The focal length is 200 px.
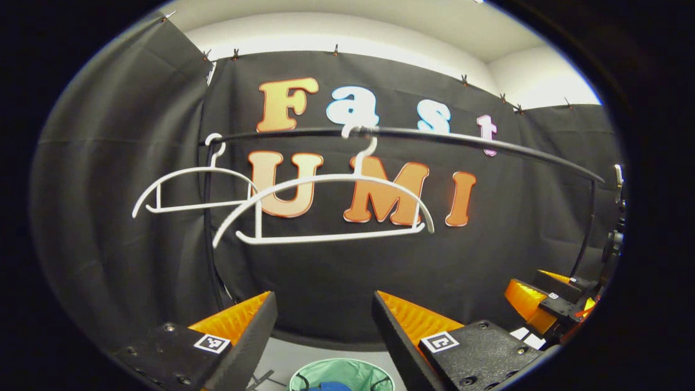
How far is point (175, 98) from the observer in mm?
513

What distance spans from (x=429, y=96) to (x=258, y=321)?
1.074m

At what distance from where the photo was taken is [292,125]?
776 millimetres

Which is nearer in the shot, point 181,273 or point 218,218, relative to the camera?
point 181,273

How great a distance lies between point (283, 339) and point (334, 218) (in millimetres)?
988

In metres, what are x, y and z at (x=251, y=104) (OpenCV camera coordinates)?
(-0.429, -0.492, 0.763)

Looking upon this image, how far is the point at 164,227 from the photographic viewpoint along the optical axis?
0.518 meters

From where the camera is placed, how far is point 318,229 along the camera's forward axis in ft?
2.764

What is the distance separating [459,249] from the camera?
2.892 ft

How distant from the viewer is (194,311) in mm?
559

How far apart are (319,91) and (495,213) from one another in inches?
44.29

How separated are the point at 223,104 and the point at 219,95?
0.087 m

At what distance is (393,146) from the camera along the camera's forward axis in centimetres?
81.2

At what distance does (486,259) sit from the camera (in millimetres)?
894

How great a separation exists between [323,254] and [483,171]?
91.6cm

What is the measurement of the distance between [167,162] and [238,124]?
15.05 inches

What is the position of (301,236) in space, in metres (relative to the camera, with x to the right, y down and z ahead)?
(-0.199, 0.203, 0.844)

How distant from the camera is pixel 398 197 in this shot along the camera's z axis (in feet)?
2.737

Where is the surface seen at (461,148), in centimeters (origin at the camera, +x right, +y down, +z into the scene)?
(55.1, -25.6, 82.0)

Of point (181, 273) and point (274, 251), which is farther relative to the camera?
point (274, 251)
